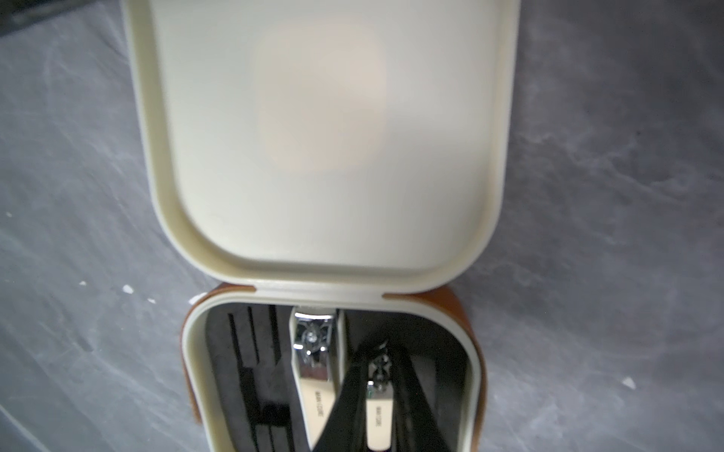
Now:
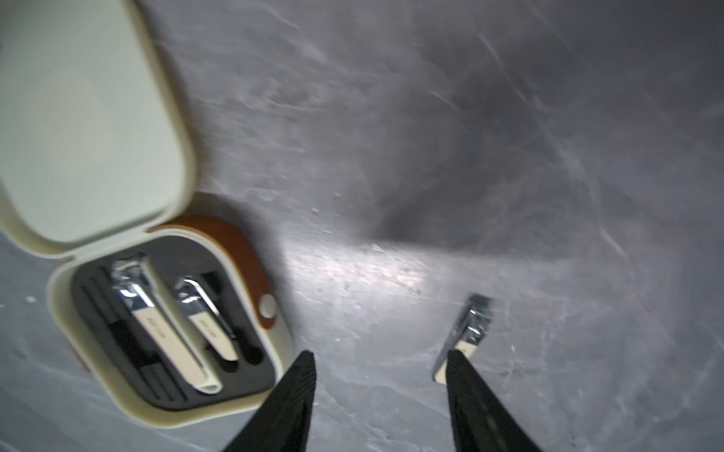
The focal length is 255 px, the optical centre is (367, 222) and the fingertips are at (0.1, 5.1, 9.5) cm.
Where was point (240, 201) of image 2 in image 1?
[483, 272]
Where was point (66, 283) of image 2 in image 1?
[214, 308]
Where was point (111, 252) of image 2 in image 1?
[313, 303]
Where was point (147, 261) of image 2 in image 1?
[342, 318]
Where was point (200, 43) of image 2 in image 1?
[557, 49]
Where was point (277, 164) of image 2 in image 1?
[565, 246]
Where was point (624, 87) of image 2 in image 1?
out of view
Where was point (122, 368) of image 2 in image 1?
[230, 417]
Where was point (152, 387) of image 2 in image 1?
[260, 448]
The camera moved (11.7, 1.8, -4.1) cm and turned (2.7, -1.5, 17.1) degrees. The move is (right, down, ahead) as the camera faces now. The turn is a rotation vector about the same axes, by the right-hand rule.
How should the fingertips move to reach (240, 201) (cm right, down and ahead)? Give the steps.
In image 1: (483, 272)
Lens distortion: small
With the camera's turn undone = (483, 272) rotated by (-2.7, 1.5, -17.1) degrees = (504, 247)
Shift in x = 504 - 240 = 264 px
Pixels from centre = 504 - 367 = 137 px
Depth = (focal length × move right - pixels from centre × move ahead) / shift = (255 × 11.7 - 137 × (-4.1)) / 264 = (2983.5 - (-561.7)) / 264 = 3545.2 / 264 = 13.4 cm
Right of the camera = (x - centre x) × depth / focal length = (240 - 367) × 13.4 / 255 = -6.7 cm
Down from the camera = (y - centre y) × depth / focal length = (201 - 222) × 13.4 / 255 = -1.1 cm
Offset = (right, down, depth) - fingertips = (-6.7, -1.1, 13.4) - (0.1, 5.1, 9.5) = (-6.8, -6.2, 3.9) cm
Between the fingers? no
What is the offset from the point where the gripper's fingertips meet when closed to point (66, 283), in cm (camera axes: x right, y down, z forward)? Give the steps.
In image 1: (214, 308)
Lens distortion: small
With the camera's turn undone = (214, 308) rotated by (-2.7, 1.5, -17.1) degrees = (254, 361)
Shift in x = 254 - 66 = 188 px
Pixels from centre = 254 - 367 = -113 px
Depth = (focal length × move right - pixels from centre × move ahead) / shift = (255 × 11.7 - (-113) × (-4.1)) / 188 = (2983.5 - 463.3) / 188 = 2520.2 / 188 = 13.4 cm
Right of the camera ≈ -15.9 cm
Down from the camera ≈ 3.0 cm
Offset = (right, down, depth) - fingertips = (-15.9, 3.0, 13.4) - (0.1, 5.1, 9.5) = (-16.0, -2.1, 3.9) cm
Between the fingers? no
